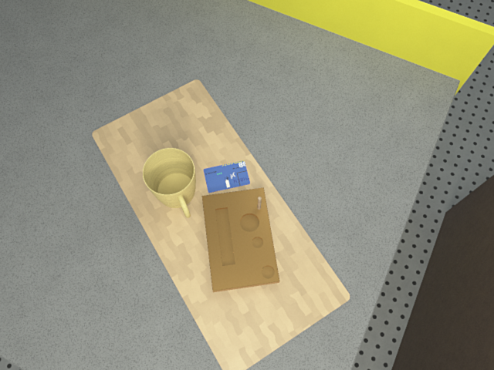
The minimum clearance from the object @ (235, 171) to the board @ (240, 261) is 1.0 centimetres.
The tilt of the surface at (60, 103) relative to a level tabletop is 0°.
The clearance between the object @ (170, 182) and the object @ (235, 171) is 2.3 centimetres.
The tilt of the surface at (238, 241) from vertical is 90°.
